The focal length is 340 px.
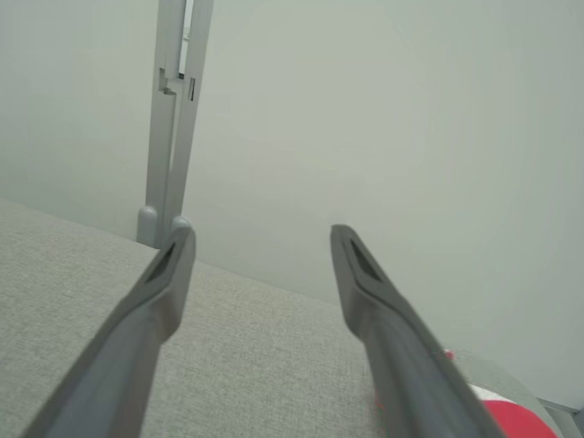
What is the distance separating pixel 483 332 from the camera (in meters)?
0.70

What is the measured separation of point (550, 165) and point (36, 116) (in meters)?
0.86

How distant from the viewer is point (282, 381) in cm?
27.8

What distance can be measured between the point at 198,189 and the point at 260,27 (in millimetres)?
290

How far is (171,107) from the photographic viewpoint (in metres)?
0.55

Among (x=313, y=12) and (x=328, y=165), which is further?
(x=328, y=165)

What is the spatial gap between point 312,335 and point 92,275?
21.6cm

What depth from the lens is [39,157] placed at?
61.8 centimetres

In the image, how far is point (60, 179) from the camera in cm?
63.9

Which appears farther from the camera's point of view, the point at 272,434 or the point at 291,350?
the point at 291,350

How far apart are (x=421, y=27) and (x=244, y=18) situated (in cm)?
24.3

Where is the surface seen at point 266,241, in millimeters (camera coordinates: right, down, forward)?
(-50, 42, 657)

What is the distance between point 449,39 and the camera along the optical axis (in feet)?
1.55

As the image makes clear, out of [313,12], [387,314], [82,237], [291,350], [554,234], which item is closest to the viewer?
[387,314]

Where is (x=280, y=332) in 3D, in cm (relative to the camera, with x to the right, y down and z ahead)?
(-1.1, 10.6, 32.5)

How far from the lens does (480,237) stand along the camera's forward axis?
0.61 meters

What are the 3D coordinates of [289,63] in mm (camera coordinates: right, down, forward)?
(-3, -230, 503)

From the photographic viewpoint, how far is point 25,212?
353 millimetres

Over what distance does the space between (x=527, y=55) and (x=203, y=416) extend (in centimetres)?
56.5

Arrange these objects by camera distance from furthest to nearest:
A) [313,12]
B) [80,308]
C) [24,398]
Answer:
[313,12]
[80,308]
[24,398]

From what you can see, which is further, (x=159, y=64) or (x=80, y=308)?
(x=159, y=64)

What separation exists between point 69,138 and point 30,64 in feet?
0.46

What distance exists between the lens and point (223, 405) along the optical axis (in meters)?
0.24
